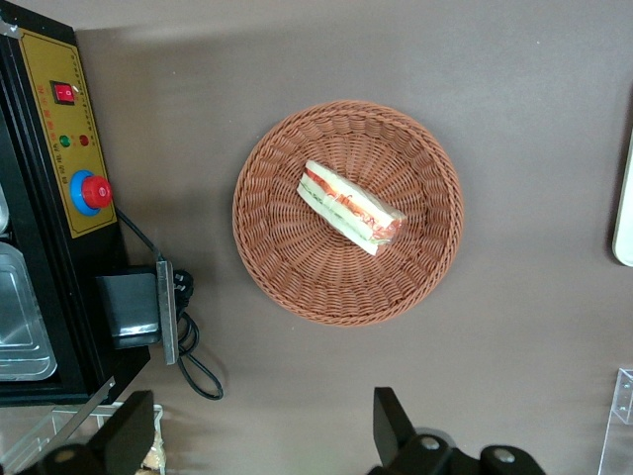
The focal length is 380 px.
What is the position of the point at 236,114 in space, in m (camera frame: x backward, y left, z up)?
(-0.515, 0.111, 0.172)

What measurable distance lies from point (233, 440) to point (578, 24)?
79.6cm

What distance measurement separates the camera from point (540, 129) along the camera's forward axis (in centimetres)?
49.8

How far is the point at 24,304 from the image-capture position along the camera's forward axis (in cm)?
49.3

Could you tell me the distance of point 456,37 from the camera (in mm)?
474

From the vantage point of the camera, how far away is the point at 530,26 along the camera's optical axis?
46.6 centimetres

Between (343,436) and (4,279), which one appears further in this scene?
(343,436)

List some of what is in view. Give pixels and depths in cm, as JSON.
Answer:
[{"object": "basket", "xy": [286, 258], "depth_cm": 55.4}, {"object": "sandwich", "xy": [350, 208], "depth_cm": 43.7}]

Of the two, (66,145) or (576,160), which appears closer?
(66,145)

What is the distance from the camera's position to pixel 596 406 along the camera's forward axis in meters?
0.607

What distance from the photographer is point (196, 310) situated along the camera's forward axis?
602mm

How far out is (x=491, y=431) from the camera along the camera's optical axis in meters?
0.632

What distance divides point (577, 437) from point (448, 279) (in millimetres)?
358

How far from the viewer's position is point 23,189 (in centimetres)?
41.1

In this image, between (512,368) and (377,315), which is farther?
(512,368)

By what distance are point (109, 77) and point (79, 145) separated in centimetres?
10.6

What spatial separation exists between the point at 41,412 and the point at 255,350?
39.7cm

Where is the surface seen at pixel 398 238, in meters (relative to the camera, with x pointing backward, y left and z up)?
(-0.536, -0.110, 0.005)
